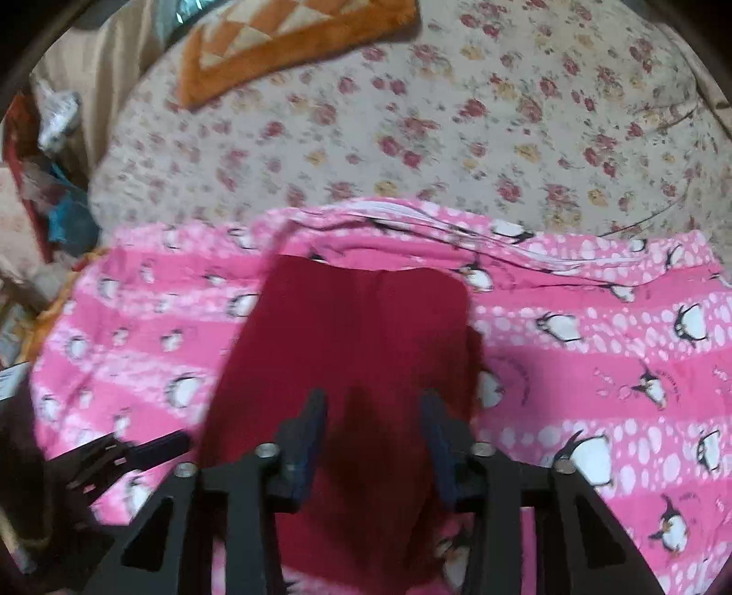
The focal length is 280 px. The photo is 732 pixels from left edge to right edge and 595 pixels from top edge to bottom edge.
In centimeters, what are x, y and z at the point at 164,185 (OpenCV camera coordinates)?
(-40.2, -27.3, 39.5)

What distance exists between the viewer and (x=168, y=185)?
0.392 meters

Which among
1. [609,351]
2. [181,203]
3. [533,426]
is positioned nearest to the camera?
[533,426]

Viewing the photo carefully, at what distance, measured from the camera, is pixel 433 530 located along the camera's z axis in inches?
5.32

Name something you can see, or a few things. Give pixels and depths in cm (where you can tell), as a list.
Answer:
- bedsheet (503, 114): 22.8 cm
- red cloth (357, 347): 20.0 cm
- orange patterned cushion (293, 41)

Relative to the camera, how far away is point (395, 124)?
265 mm

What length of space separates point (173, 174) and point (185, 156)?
0.174 ft

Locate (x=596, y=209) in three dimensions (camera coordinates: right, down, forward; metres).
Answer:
(0.267, -0.135, 0.229)

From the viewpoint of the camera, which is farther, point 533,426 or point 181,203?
point 181,203

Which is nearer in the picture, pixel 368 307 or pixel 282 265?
pixel 368 307

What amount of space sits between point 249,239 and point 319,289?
0.500ft

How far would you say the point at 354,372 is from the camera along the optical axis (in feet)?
0.611

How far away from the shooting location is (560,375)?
19.6 cm

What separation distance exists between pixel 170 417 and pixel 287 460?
9.59 inches

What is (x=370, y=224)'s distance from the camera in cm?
28.9

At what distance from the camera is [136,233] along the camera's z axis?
0.395 meters

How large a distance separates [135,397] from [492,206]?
1.585 ft

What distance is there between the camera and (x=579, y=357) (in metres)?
0.203
